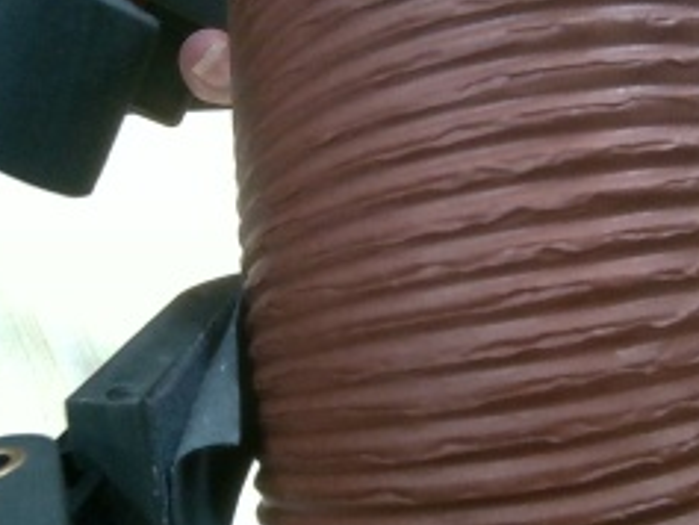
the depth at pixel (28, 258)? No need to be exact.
364 mm

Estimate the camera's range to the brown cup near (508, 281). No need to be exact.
53 mm

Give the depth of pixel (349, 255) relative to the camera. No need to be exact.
60 mm

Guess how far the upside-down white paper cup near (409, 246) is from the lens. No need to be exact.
I can't tell, because I don't see any upside-down white paper cup.

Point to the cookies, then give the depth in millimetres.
I can't see the cookies here.

